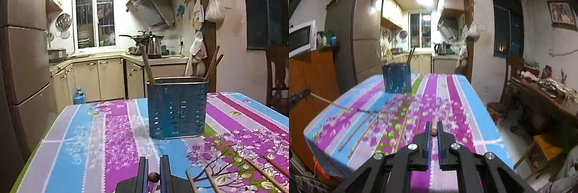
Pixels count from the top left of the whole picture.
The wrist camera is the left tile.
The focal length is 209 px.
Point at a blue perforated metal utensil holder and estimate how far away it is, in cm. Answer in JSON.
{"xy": [176, 111], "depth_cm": 50.5}
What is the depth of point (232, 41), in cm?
171.1
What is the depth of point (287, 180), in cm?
32.4
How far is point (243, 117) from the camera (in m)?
0.640
